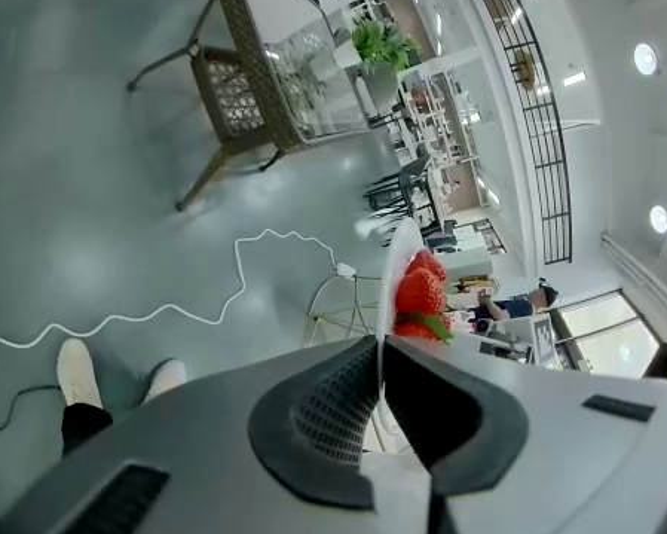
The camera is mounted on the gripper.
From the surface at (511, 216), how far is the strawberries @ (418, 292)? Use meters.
The distance is about 5.86 meters.
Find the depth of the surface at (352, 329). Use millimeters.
It's about 1598 millimeters away.
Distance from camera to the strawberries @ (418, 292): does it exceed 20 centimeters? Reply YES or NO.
NO
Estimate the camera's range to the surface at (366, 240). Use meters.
About 2.18 meters from the camera.
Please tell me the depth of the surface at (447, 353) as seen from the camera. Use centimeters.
I'd estimate 8 centimeters.
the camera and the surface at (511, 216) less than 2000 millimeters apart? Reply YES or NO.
NO
